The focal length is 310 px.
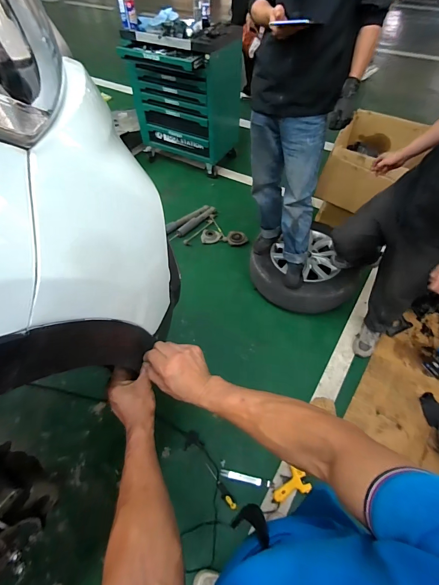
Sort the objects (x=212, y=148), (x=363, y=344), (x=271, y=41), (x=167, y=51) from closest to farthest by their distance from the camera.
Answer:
(x=271, y=41) → (x=363, y=344) → (x=167, y=51) → (x=212, y=148)

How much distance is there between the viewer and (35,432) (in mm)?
1568

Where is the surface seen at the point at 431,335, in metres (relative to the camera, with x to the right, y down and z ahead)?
(1.194, 0.245, 1.736)

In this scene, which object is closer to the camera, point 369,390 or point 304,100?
point 304,100

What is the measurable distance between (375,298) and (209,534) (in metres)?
1.242

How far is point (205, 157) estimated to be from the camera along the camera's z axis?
8.528ft

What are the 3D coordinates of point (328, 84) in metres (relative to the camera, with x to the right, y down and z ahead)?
(0.417, -0.793, 1.174)

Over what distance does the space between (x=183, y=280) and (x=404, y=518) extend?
167.5cm

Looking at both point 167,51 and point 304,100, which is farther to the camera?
point 167,51

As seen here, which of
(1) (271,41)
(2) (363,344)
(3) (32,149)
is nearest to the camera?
(3) (32,149)

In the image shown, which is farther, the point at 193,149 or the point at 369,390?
the point at 193,149

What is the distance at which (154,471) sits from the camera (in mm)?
453

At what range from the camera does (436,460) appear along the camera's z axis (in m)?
1.327

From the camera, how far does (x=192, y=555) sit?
1.185m

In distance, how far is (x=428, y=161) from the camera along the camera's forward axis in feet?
3.440

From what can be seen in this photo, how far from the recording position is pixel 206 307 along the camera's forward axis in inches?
71.76

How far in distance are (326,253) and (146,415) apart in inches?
63.95

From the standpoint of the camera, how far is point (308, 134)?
49.79 inches

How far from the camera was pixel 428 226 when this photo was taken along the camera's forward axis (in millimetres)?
1148

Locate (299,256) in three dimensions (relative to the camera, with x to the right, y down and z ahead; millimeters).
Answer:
(436, -198, 1680)

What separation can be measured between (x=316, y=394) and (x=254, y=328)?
462 mm

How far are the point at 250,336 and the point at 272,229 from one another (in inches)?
24.62

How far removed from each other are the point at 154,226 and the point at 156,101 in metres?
2.490
